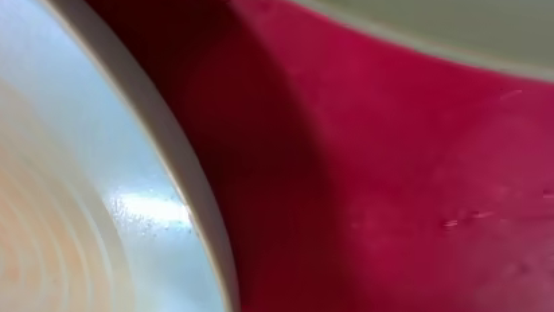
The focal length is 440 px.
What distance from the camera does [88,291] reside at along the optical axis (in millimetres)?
109

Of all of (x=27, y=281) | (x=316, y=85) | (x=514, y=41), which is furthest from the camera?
(x=27, y=281)

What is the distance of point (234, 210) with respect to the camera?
9.3 cm

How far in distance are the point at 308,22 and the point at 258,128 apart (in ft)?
0.071

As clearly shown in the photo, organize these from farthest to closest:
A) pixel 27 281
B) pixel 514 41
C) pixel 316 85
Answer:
1. pixel 27 281
2. pixel 316 85
3. pixel 514 41

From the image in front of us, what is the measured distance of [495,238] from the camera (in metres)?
0.082

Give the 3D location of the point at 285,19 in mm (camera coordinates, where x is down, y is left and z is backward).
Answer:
(-23, -1, -75)

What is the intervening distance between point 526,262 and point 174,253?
7.0 cm

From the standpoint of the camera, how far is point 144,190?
0.090 metres

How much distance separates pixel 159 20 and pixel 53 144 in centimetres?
3.6

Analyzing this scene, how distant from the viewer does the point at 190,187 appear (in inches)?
3.44

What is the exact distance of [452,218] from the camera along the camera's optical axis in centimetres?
8.2

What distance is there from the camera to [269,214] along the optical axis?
0.092 meters

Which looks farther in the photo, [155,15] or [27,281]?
[27,281]

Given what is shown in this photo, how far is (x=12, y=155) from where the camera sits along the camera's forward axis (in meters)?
0.094

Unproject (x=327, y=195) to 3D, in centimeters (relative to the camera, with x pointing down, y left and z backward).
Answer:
(0.8, -1.0, -8.7)

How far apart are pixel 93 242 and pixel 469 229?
0.082 metres

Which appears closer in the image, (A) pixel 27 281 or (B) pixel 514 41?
(B) pixel 514 41

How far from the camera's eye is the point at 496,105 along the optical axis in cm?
7.3

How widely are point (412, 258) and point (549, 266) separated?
2.3 cm

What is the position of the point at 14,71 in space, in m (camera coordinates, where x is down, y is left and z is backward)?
(-0.017, 0.053, -0.084)

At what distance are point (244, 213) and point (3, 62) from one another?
58 mm

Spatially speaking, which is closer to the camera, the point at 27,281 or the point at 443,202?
the point at 443,202
